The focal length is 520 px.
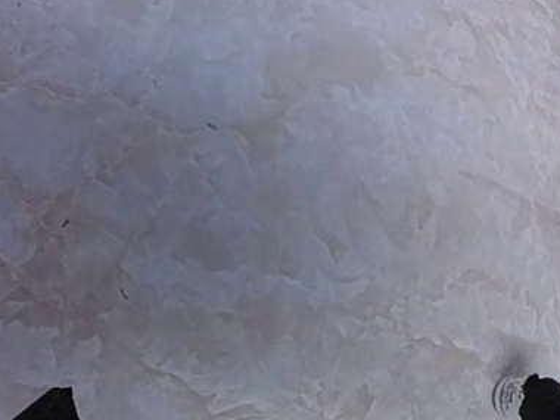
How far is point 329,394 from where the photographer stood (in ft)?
0.86

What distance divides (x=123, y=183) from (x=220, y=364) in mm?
103

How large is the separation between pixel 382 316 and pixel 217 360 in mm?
94

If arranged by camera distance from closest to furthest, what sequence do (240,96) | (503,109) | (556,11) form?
(240,96)
(503,109)
(556,11)

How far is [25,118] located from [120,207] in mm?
70

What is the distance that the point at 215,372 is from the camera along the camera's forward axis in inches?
9.83

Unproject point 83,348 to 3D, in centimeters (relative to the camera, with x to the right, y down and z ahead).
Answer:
(-9.4, 6.8, 23.4)

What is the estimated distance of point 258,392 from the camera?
254mm

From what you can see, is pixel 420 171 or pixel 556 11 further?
pixel 556 11

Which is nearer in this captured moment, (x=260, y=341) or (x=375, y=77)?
(x=260, y=341)

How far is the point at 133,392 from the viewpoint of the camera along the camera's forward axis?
0.24 m

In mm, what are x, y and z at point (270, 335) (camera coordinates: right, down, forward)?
(-5, 64, 262)

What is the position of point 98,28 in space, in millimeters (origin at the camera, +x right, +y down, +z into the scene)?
(-103, -100, 268)

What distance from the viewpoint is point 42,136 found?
248 mm

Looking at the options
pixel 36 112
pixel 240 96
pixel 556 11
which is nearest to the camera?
pixel 36 112

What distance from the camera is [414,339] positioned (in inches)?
11.19

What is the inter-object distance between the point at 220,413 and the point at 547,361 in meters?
0.22

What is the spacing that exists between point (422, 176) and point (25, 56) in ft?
0.79

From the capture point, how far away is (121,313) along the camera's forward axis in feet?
0.80

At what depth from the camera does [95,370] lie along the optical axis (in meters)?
0.23

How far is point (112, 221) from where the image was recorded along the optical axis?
0.25 metres

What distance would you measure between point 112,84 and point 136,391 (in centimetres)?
15.8

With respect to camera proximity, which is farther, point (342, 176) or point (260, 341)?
point (342, 176)
